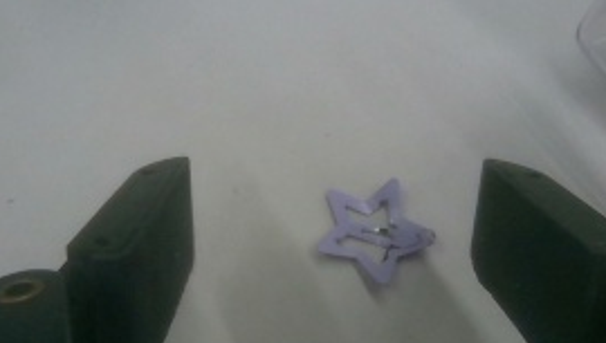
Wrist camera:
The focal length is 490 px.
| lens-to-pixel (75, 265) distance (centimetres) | 6.1 |
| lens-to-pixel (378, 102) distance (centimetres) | 15.2 |
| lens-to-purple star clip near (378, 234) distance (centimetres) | 12.9 |
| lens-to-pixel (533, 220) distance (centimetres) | 7.9 |
